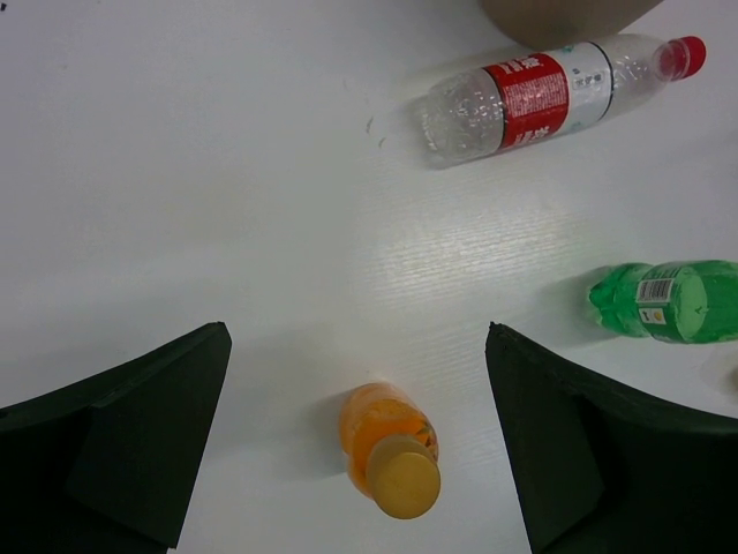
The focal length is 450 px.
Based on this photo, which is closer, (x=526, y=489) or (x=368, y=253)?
(x=526, y=489)

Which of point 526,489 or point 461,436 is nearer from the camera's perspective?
point 526,489

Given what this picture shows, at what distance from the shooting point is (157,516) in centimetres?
10.3

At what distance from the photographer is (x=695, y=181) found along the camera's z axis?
1.316ft

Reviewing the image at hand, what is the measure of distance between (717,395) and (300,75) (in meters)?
0.45

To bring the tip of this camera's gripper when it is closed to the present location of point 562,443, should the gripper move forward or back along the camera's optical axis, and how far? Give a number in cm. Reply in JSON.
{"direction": "back", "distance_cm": 5.9}

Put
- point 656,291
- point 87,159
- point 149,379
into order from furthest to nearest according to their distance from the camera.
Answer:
1. point 87,159
2. point 656,291
3. point 149,379

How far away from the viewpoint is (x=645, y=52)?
0.34m

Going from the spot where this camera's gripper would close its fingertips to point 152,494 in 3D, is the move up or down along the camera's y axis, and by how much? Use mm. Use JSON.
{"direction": "down", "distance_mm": 30}

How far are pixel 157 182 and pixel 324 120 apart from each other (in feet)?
0.45

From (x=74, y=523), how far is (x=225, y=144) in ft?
1.04

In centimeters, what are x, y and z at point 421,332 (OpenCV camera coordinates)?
(3.9, 4.5, 36.4)

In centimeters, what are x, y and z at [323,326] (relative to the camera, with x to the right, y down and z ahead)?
(-3.9, 3.8, 35.4)

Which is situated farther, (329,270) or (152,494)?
(329,270)

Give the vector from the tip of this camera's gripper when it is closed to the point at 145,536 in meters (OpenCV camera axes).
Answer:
(-0.043, 0.038, -0.051)

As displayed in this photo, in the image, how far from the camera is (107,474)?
0.08 m

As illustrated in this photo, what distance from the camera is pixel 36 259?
329mm

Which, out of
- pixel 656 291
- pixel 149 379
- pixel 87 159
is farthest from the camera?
pixel 87 159

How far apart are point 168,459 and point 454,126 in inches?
11.06

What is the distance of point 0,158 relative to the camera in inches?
12.92

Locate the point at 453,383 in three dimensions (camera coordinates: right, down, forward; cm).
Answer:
(6.5, 8.6, 36.6)

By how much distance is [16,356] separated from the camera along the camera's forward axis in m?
0.33

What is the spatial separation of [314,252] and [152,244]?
12.1 cm

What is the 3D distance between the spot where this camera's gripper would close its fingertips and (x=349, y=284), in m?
0.21

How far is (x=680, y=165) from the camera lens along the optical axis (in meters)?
0.40

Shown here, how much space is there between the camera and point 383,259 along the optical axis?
1.188 feet

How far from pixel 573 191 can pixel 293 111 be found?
0.24 meters
